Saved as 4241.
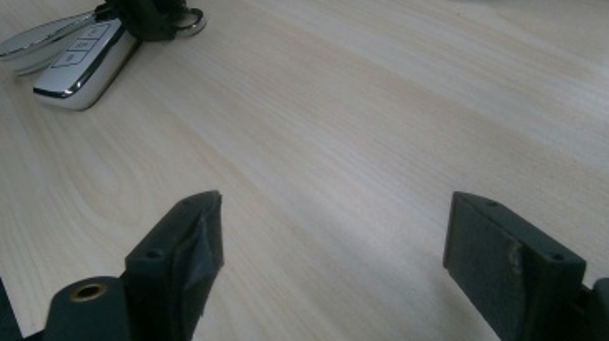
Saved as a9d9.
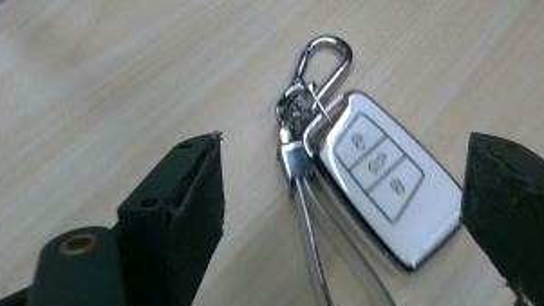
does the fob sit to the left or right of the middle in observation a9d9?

right

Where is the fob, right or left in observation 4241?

left

